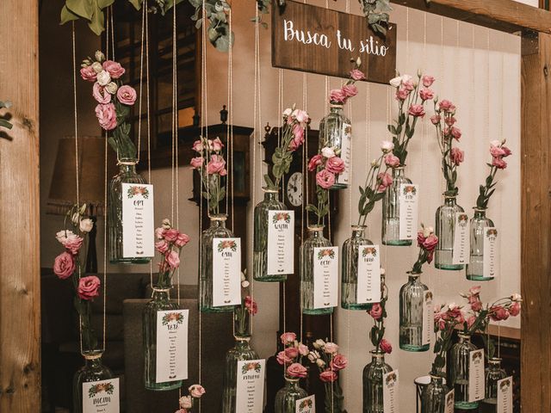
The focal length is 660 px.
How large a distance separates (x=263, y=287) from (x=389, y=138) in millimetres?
1523

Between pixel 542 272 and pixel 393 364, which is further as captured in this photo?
pixel 393 364

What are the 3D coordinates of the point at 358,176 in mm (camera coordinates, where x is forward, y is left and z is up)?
(3688, -466, 167)

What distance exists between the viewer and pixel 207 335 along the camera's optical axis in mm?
2830

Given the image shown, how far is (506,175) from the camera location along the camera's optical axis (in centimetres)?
282

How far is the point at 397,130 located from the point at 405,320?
593mm

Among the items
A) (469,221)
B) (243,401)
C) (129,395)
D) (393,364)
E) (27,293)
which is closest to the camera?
(27,293)

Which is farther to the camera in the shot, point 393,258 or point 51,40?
point 51,40

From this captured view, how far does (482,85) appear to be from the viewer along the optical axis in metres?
2.92

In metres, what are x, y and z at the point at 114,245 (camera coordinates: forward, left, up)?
(1.51, 0.37, -0.09)

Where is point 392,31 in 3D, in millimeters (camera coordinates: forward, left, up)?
(1929, -342, 514)

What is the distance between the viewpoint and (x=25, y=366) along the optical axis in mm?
1278

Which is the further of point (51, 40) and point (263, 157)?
point (51, 40)

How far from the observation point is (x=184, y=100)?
4984mm

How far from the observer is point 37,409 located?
1.29 metres

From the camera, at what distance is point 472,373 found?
2.19 m

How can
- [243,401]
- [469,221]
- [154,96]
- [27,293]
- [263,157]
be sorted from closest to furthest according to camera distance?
[27,293]
[243,401]
[469,221]
[263,157]
[154,96]

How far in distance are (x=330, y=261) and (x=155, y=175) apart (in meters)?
3.71

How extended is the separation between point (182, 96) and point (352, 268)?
346 centimetres

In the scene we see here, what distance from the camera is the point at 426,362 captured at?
10.6 ft

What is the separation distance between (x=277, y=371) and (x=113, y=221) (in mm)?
2617

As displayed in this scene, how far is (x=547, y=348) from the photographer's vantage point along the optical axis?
7.55 feet

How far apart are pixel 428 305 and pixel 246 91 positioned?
2944 millimetres
